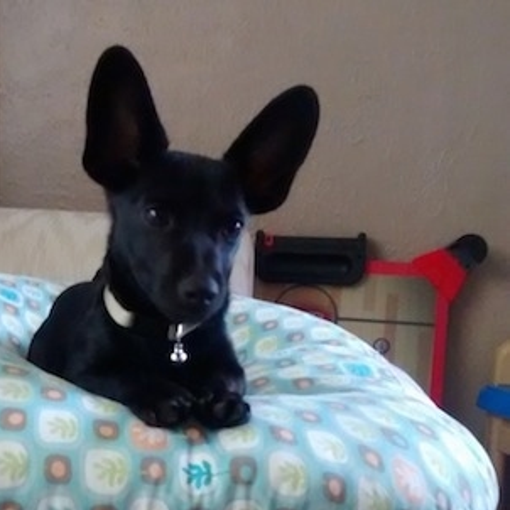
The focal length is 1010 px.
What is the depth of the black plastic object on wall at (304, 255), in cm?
210.0
